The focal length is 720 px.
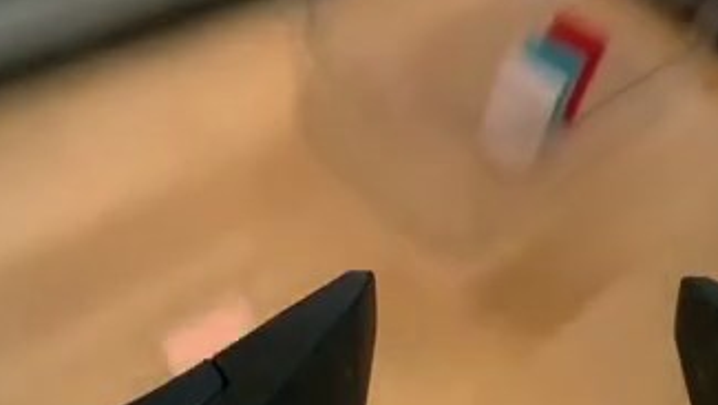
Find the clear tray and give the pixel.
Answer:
(405, 107)

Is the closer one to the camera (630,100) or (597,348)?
(597,348)

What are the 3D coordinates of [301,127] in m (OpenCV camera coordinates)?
(-0.032, -0.044, 0.423)

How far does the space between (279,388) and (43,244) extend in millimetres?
324

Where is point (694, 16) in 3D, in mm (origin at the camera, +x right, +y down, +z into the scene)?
(259, -144, 519)

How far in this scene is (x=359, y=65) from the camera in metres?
0.459

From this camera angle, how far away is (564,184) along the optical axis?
0.415m

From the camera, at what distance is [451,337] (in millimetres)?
349

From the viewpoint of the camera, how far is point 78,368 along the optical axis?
32.8 centimetres

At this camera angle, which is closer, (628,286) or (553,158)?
(628,286)

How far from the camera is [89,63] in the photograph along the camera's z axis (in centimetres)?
43.7

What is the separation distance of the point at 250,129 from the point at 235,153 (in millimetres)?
20

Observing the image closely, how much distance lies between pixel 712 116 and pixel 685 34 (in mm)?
86

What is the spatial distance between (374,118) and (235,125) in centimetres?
8.0

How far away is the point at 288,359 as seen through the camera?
0.254 feet

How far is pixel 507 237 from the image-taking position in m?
0.388

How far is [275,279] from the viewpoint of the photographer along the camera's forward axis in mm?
361
